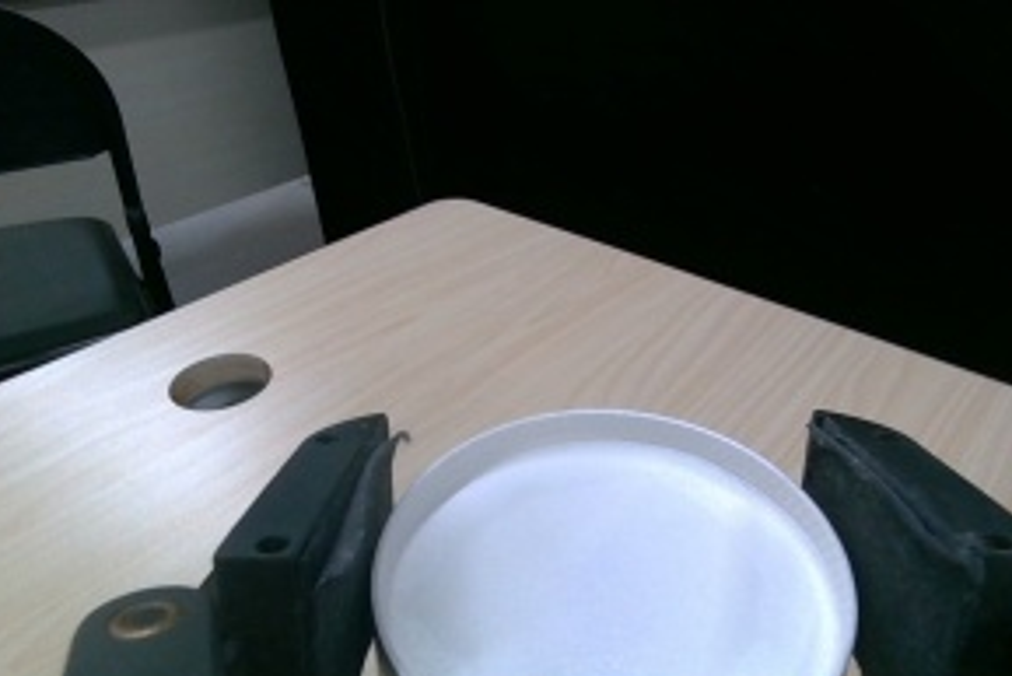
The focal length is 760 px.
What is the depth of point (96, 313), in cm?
88.3
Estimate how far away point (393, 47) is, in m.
1.276
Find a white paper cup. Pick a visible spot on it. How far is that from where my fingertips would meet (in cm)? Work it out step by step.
Where the fingertips would meet: pixel (591, 471), depth ≈ 11.4 cm
White paper cup: pixel (614, 590), depth ≈ 8.4 cm
Ahead = object depth - fingertip depth = 8.4 - 11.4 = -3.0 cm
Right of the fingertips ≈ 0.0 cm
Down from the fingertips ≈ 1.1 cm
Total distance = √(ahead² + right² + down²) = √((-3.0)² + 0.0² + 1.1²) = 3.2 cm
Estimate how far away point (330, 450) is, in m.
0.090
